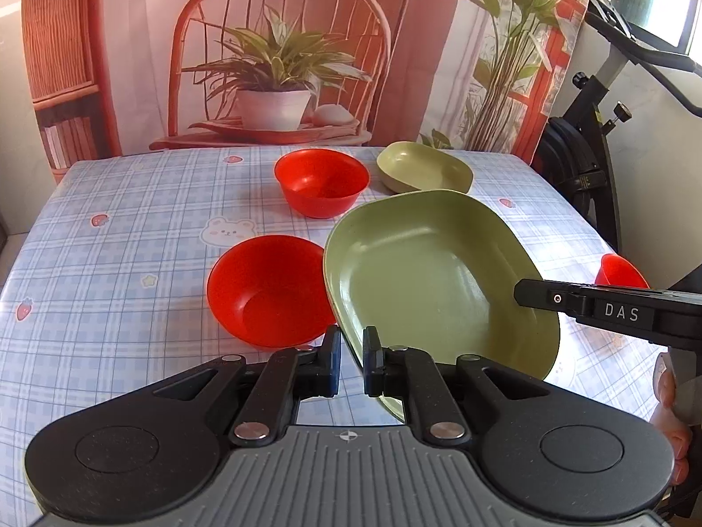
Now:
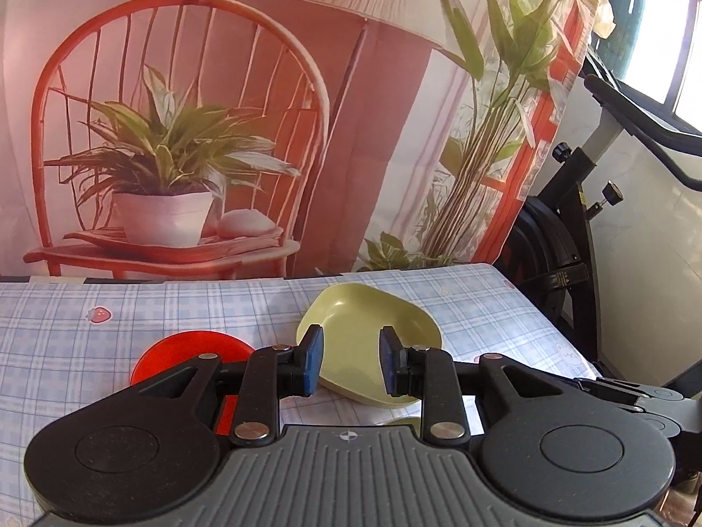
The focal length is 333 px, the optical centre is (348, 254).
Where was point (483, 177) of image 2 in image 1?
[509, 91]
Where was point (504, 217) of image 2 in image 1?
[531, 127]
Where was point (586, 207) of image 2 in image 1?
[602, 124]
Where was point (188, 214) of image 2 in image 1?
[291, 106]
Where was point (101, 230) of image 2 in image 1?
[221, 120]
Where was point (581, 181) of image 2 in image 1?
[596, 103]
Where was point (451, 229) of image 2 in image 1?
[488, 133]
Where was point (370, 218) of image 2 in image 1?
[423, 117]
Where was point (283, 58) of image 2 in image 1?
[358, 2]
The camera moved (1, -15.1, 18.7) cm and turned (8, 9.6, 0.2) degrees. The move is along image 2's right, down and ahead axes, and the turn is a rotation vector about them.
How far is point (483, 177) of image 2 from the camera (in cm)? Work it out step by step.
In image 1: (509, 91)
Lens distortion: too large to triangulate
Depth by eye ≈ 60.3 cm
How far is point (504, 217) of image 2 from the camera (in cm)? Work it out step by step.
In image 1: (531, 127)
Lens distortion: too large to triangulate
Depth by eye ≈ 69.8 cm
